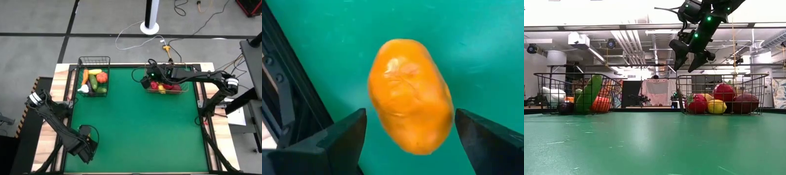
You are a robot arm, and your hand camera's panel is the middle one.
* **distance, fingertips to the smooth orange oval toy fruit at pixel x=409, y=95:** 1.3 centimetres.
